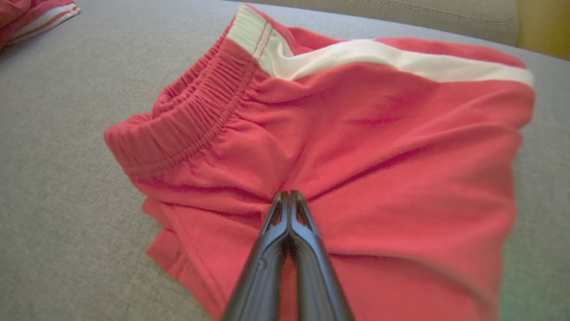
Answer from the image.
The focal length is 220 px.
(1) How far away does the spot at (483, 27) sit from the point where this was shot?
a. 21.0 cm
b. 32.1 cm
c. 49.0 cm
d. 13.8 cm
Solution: b
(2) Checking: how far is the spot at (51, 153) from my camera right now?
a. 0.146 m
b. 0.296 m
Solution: a
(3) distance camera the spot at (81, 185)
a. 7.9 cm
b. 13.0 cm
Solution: b
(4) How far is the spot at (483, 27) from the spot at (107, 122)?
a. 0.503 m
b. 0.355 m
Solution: a
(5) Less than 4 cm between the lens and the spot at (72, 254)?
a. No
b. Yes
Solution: a
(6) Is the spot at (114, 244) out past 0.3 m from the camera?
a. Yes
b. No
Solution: b
